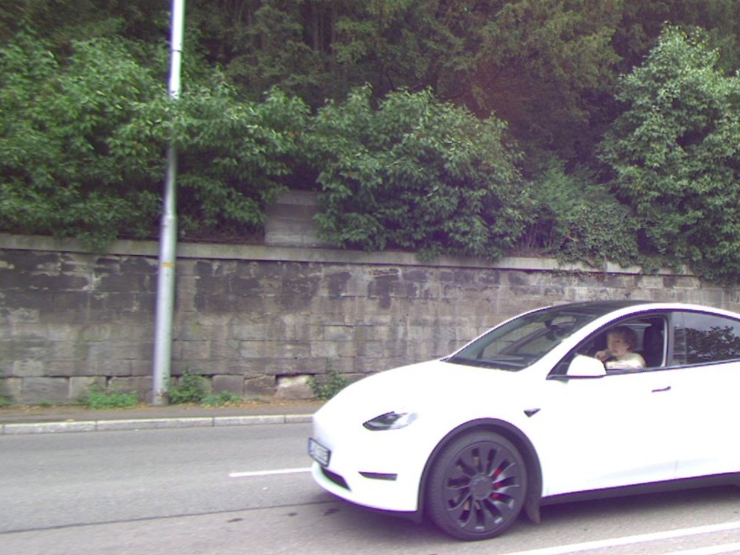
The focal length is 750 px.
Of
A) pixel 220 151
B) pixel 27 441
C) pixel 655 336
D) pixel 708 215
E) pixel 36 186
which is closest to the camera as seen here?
pixel 655 336

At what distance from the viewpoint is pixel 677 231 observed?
13.9 metres

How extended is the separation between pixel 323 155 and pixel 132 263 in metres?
3.13

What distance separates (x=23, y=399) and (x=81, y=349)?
0.93 metres

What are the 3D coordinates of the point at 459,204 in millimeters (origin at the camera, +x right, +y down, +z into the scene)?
(1502, -1168, 12381)

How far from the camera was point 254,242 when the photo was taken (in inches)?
468

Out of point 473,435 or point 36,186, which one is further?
point 36,186

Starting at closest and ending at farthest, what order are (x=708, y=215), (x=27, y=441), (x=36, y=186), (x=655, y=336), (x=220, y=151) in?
(x=655, y=336) → (x=27, y=441) → (x=36, y=186) → (x=220, y=151) → (x=708, y=215)

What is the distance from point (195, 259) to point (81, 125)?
2.24 m

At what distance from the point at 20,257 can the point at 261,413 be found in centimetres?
392

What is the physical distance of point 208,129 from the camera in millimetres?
10891

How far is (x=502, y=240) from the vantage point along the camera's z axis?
13.1 meters

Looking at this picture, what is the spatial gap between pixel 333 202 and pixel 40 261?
4.14 m

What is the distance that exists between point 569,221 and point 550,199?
61 cm

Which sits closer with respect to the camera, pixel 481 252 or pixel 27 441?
pixel 27 441

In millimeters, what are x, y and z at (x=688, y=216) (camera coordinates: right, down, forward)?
(5919, -1114, 13285)

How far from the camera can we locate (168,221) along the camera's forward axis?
1139cm

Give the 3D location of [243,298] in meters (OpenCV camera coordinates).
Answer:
(-1.87, 0.31, 11.83)

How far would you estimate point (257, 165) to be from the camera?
1155 centimetres

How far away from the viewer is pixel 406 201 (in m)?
12.5

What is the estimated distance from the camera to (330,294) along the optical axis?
481 inches

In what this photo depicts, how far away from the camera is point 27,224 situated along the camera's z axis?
11.0 meters

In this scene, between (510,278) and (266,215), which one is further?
(510,278)
